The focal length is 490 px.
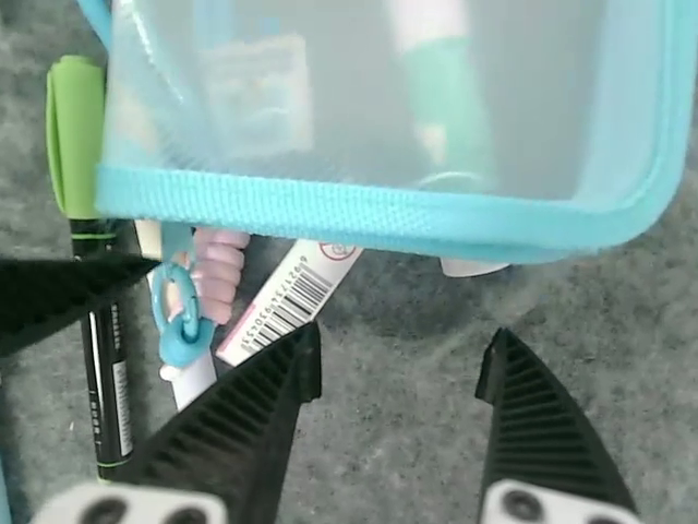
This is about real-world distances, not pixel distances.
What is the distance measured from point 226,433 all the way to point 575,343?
11.4cm

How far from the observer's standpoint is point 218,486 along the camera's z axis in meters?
0.080

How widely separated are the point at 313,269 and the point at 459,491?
8.8 cm

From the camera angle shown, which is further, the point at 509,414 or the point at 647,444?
the point at 647,444

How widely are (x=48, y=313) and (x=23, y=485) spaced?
0.270ft

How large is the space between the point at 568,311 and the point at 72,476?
0.536ft

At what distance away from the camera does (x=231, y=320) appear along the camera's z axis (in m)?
0.149

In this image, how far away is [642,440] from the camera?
16.2 centimetres

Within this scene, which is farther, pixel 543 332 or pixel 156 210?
pixel 543 332

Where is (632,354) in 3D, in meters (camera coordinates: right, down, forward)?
(0.091, 0.031, 0.157)

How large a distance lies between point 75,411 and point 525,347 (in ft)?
0.435

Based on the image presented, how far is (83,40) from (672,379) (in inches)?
8.00

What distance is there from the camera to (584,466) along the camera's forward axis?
0.278 feet

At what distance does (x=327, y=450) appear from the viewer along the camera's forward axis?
0.519 ft

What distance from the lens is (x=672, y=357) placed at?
6.20 inches

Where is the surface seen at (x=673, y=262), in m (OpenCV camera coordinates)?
(0.101, 0.002, 0.153)

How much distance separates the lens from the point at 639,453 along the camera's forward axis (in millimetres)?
162

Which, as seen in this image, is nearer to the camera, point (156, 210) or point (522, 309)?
point (156, 210)

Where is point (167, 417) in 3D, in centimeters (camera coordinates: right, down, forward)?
(-5.4, 4.9, 15.4)

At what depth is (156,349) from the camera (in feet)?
0.494

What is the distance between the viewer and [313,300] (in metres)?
0.147
